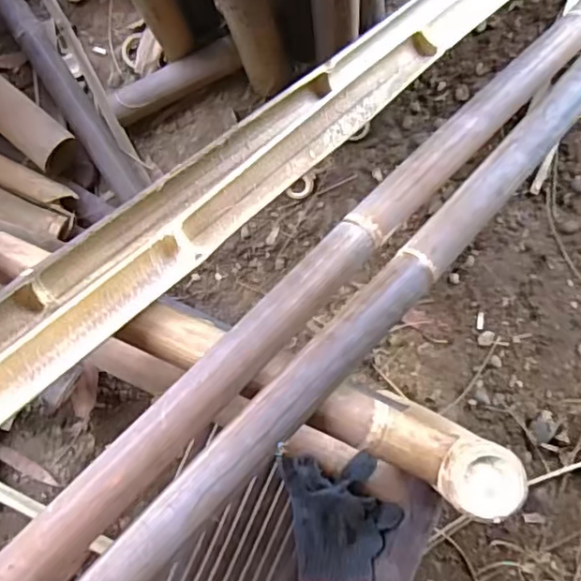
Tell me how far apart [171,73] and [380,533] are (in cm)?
80.6

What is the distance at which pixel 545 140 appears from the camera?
33.80 inches

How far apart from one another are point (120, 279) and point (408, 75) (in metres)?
0.51

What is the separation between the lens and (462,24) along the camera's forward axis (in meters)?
0.92

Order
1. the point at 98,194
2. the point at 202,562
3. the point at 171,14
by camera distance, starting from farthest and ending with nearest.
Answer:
the point at 98,194 → the point at 171,14 → the point at 202,562

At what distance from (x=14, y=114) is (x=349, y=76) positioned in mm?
605

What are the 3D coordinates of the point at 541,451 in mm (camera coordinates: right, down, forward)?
(429, 277, 1152)

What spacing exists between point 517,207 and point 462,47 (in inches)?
12.50

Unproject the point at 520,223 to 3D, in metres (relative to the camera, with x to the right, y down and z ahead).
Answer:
(0.413, -0.129, 1.165)

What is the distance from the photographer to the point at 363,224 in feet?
2.45

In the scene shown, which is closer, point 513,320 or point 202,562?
point 202,562

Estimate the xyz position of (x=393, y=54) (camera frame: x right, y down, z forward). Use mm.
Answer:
(146, -349, 884)

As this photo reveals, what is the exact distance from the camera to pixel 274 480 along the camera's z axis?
809mm

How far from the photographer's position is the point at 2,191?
3.389ft

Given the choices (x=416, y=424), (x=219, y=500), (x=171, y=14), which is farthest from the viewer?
(x=171, y=14)

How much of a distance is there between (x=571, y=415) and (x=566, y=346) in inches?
4.76

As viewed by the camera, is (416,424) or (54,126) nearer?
(416,424)

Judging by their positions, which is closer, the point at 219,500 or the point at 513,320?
the point at 219,500

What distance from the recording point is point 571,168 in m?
1.16

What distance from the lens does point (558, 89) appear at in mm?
915

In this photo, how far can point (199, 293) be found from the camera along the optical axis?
1.13 m

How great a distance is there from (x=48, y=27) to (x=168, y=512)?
945mm

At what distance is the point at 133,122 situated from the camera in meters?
1.06
